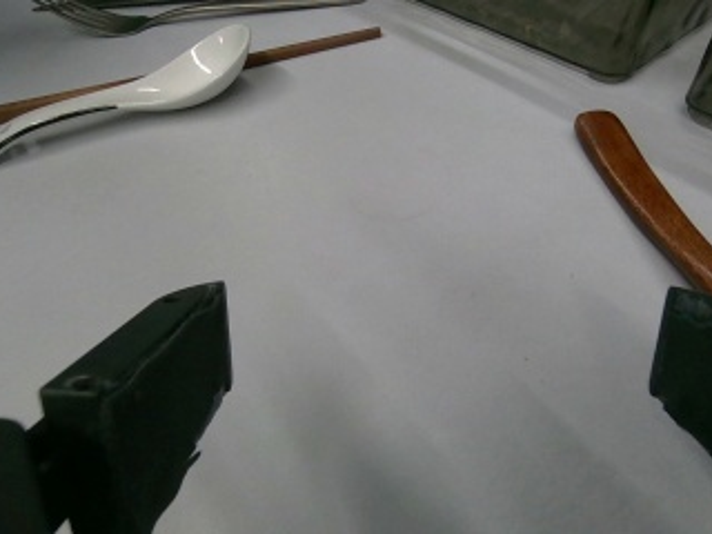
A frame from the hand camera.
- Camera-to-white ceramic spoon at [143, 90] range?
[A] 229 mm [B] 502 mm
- A
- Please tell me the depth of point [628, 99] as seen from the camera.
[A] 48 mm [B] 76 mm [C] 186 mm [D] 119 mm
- C
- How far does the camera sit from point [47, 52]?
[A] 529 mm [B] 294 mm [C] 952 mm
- B
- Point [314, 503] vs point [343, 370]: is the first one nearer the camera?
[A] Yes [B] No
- A
